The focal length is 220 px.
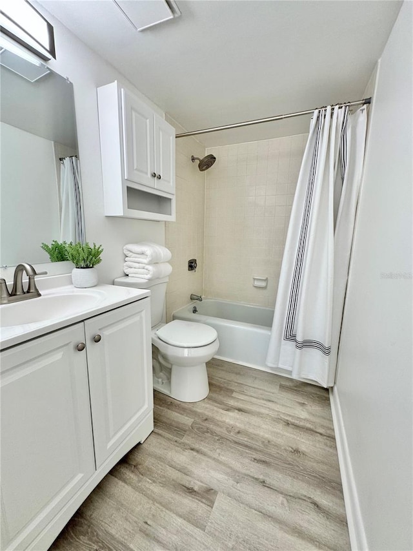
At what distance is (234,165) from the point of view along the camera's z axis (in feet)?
8.18

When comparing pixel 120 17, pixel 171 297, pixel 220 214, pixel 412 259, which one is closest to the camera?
pixel 412 259

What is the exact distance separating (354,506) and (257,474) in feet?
1.35

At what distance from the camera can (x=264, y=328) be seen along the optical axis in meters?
1.97

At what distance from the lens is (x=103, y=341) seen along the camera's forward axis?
928 millimetres

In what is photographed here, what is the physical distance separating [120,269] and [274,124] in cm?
189

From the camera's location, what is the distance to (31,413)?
2.25ft

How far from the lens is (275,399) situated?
5.32 feet

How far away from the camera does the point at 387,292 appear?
0.85m

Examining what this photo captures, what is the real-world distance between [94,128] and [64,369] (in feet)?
4.34

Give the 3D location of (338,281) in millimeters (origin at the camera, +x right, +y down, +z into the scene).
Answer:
(940, 41, 1545)

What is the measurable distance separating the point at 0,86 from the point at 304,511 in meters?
2.26

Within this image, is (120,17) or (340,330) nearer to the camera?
(120,17)

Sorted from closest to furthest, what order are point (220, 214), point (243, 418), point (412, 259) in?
point (412, 259) < point (243, 418) < point (220, 214)

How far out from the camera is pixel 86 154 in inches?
50.0

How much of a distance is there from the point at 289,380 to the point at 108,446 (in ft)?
4.72

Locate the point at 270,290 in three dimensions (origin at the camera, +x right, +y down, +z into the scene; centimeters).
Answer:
(74, 17, 252)

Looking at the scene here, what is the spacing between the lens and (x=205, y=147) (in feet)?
8.38

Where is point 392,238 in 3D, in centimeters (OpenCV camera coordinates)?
(74, -15, 86)

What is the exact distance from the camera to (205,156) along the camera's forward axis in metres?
2.39

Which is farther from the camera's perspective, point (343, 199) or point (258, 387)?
point (258, 387)

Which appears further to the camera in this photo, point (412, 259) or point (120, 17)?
point (120, 17)

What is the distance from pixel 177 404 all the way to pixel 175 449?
34cm
